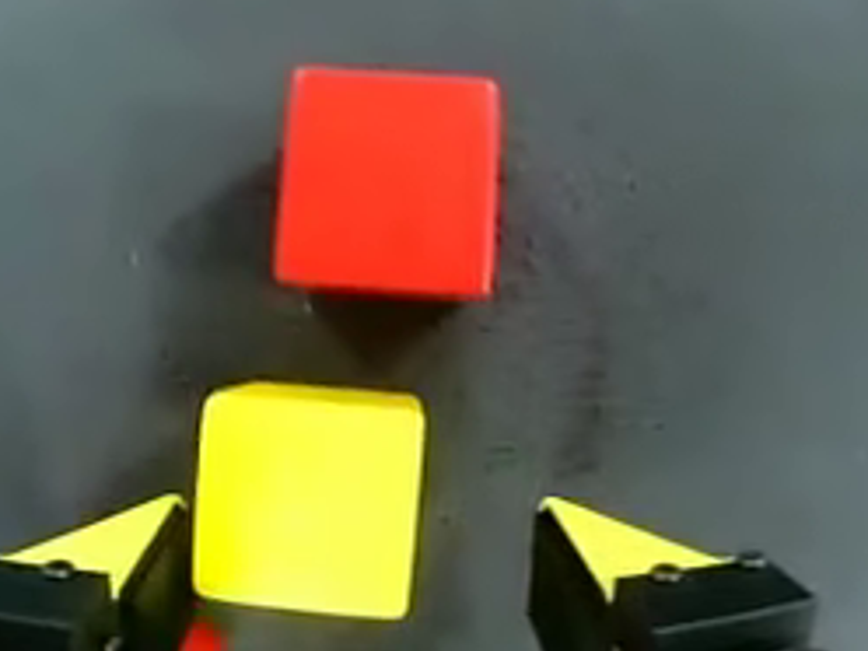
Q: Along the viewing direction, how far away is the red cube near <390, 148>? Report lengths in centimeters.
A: The red cube near <390, 148> sits about 10.1 cm away.
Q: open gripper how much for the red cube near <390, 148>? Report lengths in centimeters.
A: 2.9 cm, roughly.
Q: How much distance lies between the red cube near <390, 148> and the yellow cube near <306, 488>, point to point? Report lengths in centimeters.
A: 4.8 cm
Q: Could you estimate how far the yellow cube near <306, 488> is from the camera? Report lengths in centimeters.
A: Roughly 9.5 cm from the viewpoint.
